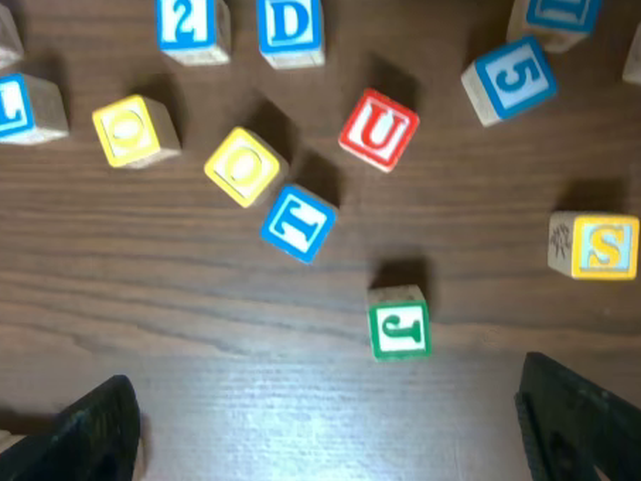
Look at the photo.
**How far apart are the spot at (367, 207) and the spot at (297, 24) in real space, point to point? Use cm. Number only.**
10.1

**how far apart the spot at (238, 167) and the spot at (74, 311)
Use cm. Number only.**
14.8

**The spot at (170, 442) and the spot at (296, 184): distance? Use cm. Number only.**
18.1

**Find out if the spot at (297, 24) is farther than 10 cm from the camera
Reply YES or NO.**
YES.

**How far back from the lens is the spot at (367, 207)? Use cm. Number only.**
25.8

**Under 30 cm from the camera, the spot at (238, 167)? Reply YES or NO.**
YES.

**Camera-to-spot at (157, 261) range? Use cm. Number only.**
27.4

